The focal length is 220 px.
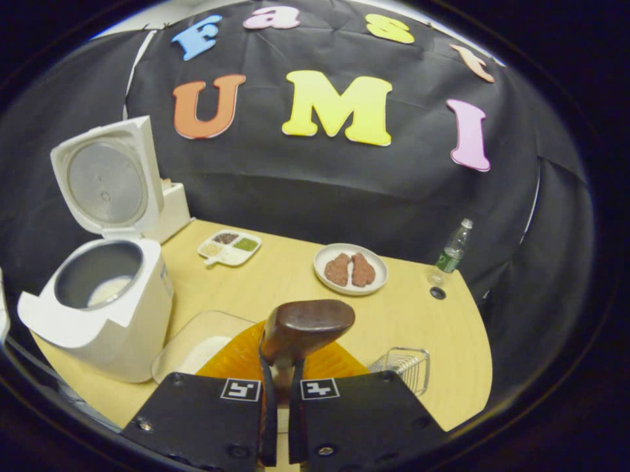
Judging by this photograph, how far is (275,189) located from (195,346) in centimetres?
59.1

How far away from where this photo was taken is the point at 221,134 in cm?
61.5

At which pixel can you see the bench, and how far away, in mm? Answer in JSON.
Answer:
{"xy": [422, 321], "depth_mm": 406}

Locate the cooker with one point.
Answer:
(106, 308)

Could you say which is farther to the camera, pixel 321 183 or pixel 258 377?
pixel 321 183

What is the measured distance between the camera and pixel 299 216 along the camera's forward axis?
2.403 ft

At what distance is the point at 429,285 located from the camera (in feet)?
1.736

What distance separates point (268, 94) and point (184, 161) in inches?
17.12

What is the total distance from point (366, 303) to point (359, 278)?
0.079 metres

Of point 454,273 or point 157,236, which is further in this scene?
point 454,273

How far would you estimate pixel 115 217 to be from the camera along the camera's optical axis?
26.7 centimetres

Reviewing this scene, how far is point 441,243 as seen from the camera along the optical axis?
717mm

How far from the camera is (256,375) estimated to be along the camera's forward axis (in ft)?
0.241

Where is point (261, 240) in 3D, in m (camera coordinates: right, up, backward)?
(-0.162, -0.017, -0.623)

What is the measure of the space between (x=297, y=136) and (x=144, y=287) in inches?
25.06

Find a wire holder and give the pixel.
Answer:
(406, 368)

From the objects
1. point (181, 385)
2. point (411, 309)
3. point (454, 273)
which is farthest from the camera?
point (454, 273)

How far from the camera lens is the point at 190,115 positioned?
56.4 cm

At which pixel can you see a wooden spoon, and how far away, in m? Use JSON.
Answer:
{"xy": [303, 326], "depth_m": 0.066}

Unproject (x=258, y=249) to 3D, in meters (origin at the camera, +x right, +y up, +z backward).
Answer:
(-0.164, -0.045, -0.601)

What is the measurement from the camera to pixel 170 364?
8.40 inches
